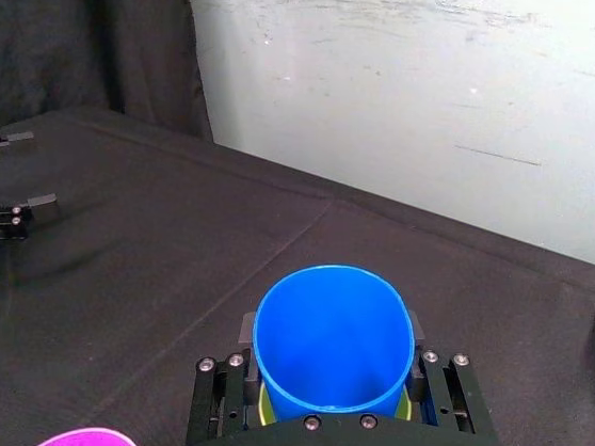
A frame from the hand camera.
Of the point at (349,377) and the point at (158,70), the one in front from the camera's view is the point at (349,377).
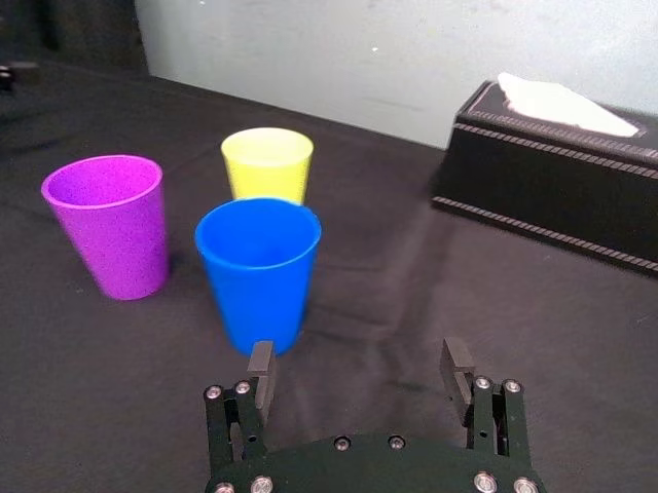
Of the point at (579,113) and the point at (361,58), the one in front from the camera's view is the point at (579,113).
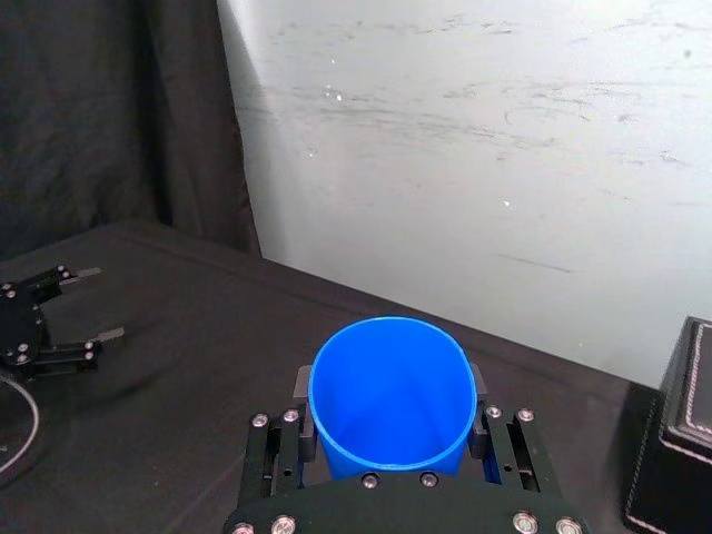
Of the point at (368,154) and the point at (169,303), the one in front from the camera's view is the point at (169,303).
